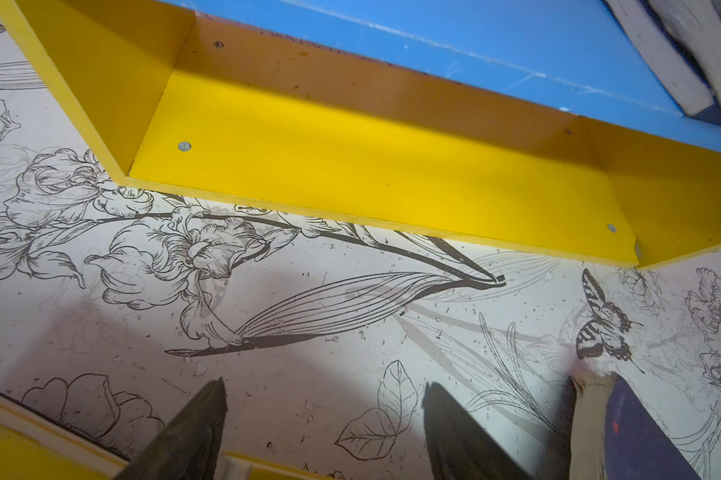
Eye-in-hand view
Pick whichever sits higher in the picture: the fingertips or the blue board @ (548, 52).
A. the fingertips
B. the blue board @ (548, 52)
B

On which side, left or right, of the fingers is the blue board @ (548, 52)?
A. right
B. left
A

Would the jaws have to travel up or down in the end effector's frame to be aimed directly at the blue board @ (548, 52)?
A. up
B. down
A

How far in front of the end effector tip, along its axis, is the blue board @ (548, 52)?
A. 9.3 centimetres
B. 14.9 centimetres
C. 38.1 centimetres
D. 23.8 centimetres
A

